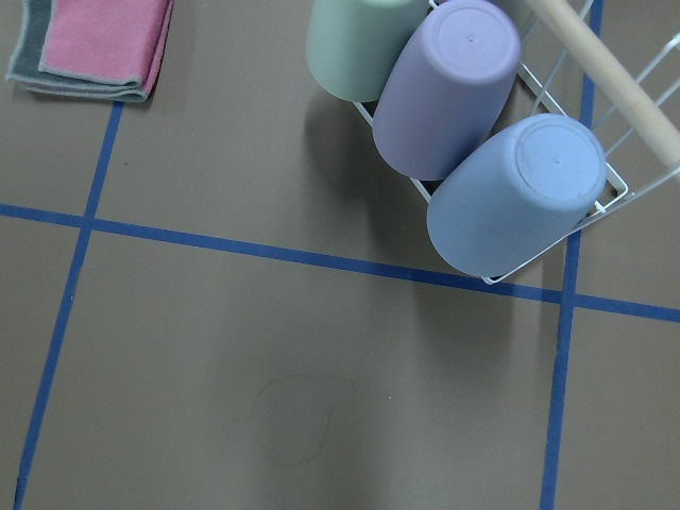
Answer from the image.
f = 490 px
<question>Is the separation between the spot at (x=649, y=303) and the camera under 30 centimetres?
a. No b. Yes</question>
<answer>a</answer>
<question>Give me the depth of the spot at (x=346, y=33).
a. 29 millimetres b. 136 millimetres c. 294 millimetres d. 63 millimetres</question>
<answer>c</answer>
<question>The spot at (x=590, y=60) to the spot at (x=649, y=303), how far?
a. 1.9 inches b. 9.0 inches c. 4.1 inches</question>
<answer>b</answer>
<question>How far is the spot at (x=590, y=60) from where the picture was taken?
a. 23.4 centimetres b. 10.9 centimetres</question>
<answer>a</answer>
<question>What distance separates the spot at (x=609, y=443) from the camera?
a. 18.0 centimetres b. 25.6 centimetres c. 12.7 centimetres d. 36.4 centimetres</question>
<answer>d</answer>
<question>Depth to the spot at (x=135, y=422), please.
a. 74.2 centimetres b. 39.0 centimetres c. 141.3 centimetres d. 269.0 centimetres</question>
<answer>b</answer>
